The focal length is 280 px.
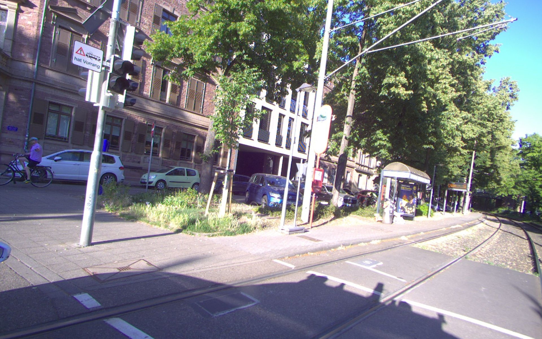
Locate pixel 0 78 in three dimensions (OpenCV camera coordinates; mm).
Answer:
(-13258, -4602, 13568)

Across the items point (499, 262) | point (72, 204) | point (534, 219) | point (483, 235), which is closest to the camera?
point (72, 204)

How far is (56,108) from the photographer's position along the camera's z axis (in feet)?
50.3

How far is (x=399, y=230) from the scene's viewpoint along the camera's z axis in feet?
38.1

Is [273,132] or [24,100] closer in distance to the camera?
[24,100]

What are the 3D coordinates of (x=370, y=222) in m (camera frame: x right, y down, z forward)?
(4.60, 2.03, 13.03)

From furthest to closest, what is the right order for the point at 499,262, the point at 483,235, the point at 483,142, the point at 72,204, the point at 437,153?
the point at 437,153 → the point at 483,142 → the point at 483,235 → the point at 499,262 → the point at 72,204

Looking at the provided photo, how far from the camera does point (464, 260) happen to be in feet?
25.2

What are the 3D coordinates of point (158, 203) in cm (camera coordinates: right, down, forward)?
(-340, 77, 831)

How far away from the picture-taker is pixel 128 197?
878 centimetres

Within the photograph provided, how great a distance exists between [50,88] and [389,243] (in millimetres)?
17815

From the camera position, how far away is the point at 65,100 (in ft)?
50.7

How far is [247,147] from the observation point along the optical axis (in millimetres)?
28162

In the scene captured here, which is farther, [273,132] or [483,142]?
[273,132]

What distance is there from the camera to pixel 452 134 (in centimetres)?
1490

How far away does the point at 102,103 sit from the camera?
4.52m

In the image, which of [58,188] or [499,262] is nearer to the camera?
[499,262]

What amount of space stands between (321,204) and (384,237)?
3.42 m

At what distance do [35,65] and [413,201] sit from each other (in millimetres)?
21893

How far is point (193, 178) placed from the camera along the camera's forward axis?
57.5 ft

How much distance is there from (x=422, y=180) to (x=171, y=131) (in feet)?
54.2

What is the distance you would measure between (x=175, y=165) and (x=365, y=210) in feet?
44.9

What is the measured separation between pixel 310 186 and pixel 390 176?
5874mm
